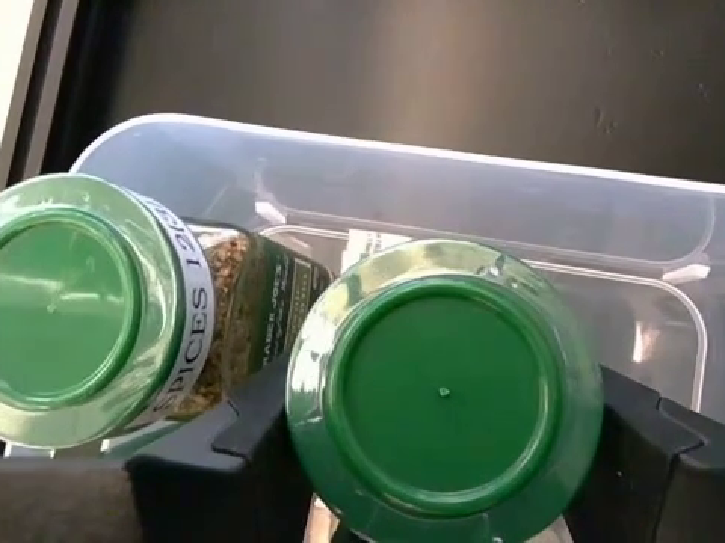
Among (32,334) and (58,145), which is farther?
(58,145)

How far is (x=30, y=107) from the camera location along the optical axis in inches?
7.75

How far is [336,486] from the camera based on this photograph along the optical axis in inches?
2.62

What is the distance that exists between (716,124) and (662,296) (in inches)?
2.77

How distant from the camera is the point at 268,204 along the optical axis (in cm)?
17.9

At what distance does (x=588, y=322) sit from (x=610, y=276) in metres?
0.019

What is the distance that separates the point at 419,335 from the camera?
0.067 meters

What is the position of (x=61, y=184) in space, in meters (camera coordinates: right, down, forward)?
(-0.053, -0.015, 0.087)

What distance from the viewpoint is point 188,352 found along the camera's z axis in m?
0.086

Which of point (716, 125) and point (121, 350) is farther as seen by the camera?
point (716, 125)

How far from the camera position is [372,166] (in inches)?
4.76

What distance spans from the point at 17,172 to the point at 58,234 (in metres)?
0.143

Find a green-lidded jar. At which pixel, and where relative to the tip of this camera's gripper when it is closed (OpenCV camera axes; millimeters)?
(441, 388), offset (-3, -4, -43)

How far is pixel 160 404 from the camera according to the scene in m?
0.086

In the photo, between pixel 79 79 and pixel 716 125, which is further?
pixel 79 79

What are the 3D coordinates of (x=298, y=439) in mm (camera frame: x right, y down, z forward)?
(-9, 24, 69)

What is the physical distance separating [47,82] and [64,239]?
0.152 metres

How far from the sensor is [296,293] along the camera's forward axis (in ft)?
0.468
